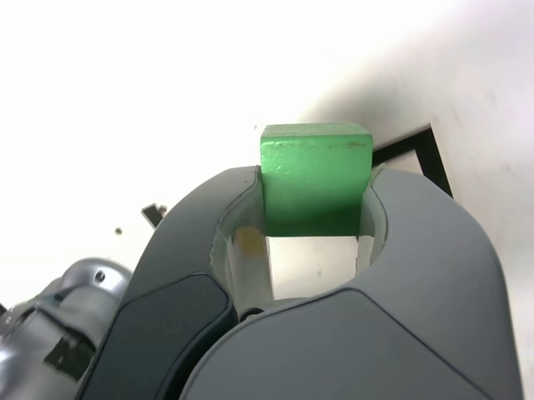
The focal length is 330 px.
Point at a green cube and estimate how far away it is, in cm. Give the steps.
Position in the image: (315, 164)
Endpoints: (262, 180), (368, 180)
Apparent span = 368 - 262 = 106 px
Actual span ≈ 3.5 cm
Depth = focal length · actual span / apparent span = 330 · 3.5 / 106 = 10.9 cm
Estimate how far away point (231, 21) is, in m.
0.256
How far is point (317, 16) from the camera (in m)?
0.248
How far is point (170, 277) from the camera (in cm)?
7.4
